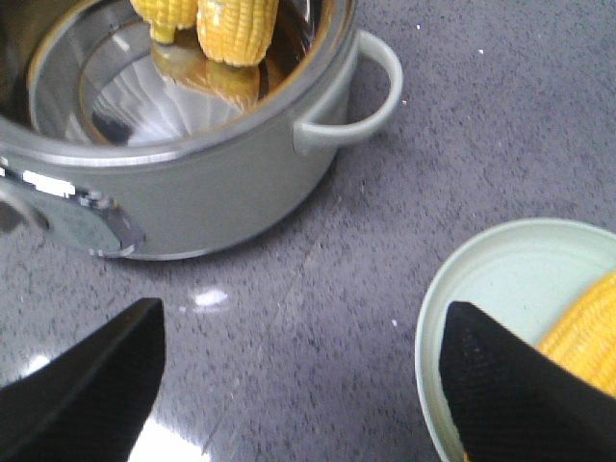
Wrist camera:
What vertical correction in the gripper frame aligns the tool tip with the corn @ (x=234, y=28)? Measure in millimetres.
The gripper's vertical error to the corn @ (x=234, y=28), expressed in its own frame, is 73 millimetres up.
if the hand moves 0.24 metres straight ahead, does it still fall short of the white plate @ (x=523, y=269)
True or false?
false
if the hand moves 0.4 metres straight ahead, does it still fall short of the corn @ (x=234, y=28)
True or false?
false
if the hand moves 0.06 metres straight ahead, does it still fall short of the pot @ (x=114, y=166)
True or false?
true
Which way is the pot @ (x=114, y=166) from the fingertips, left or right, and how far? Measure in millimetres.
Best guess: 83 millimetres to the left.
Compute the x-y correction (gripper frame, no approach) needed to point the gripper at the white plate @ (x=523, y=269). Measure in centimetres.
Go 14.9 centimetres to the right and 8.1 centimetres down.
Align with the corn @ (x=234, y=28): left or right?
Left, I think.
